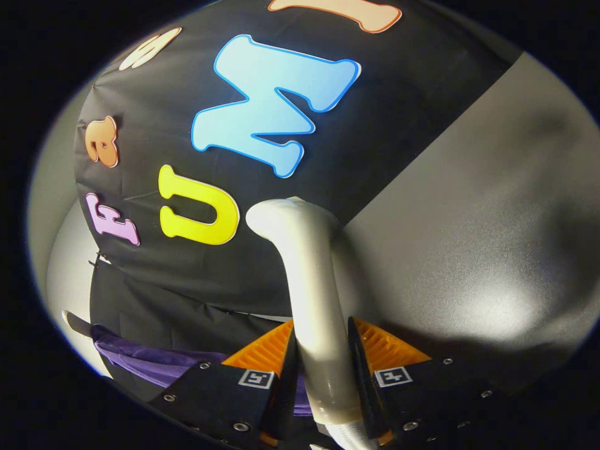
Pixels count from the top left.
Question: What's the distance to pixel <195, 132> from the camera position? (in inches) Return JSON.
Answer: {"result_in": 15.6}

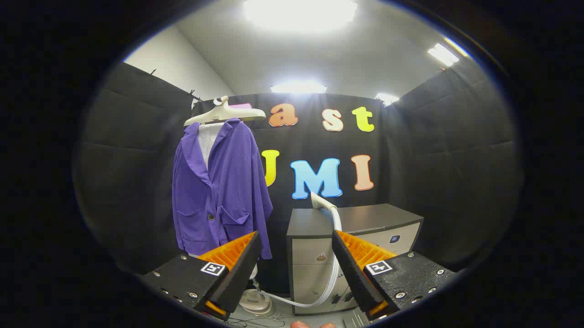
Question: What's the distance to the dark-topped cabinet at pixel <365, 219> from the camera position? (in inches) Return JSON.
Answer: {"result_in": 18.9}

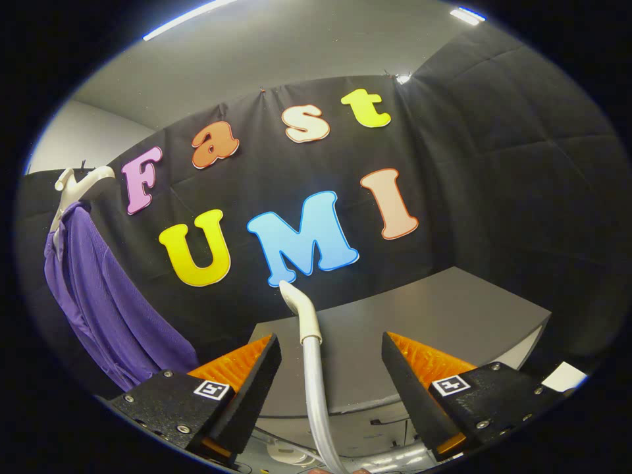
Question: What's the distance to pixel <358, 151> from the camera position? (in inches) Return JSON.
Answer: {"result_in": 30.6}

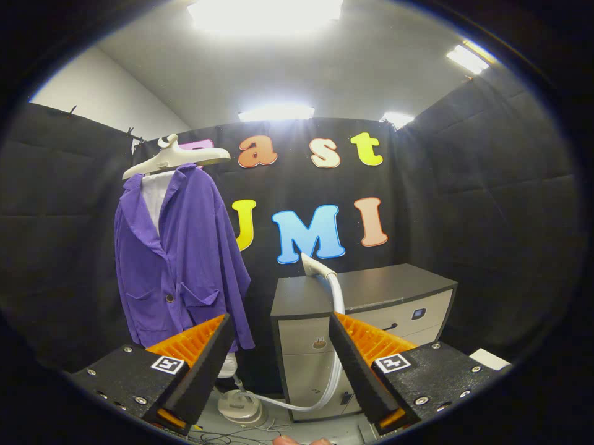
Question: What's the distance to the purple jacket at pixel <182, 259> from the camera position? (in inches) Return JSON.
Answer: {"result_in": 16.7}

